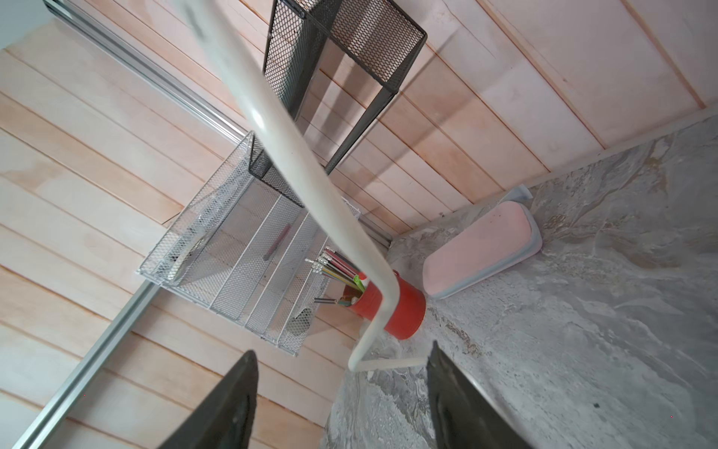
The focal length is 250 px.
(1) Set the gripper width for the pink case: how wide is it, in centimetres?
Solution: ~7.4 cm
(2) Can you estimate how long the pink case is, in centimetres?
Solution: ~17.5 cm
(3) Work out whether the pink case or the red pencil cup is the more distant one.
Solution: the red pencil cup
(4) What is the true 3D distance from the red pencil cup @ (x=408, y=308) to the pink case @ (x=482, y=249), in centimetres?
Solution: ~15.2 cm
